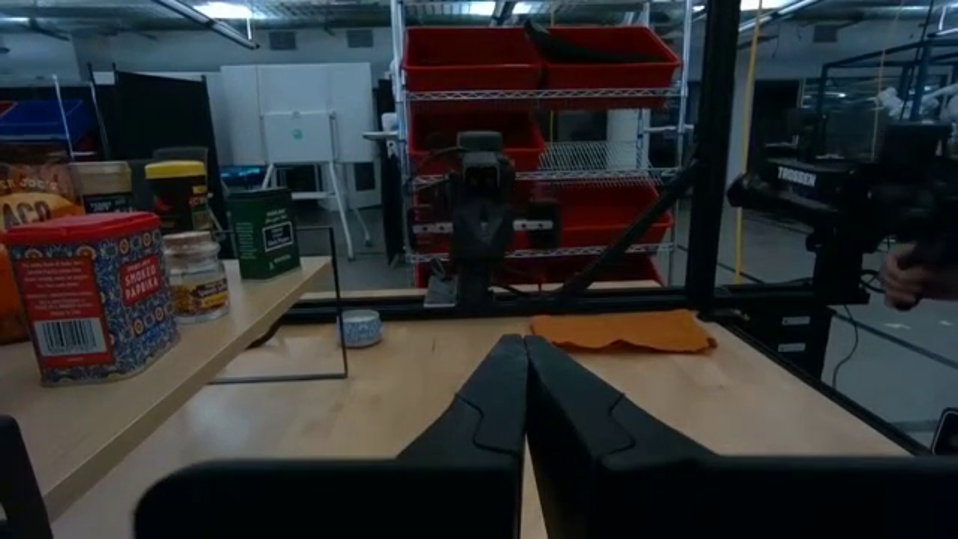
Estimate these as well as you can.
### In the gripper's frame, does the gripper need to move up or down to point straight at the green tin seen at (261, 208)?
down

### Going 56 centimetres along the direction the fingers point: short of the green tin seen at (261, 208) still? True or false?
false

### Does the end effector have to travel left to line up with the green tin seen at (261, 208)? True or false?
true

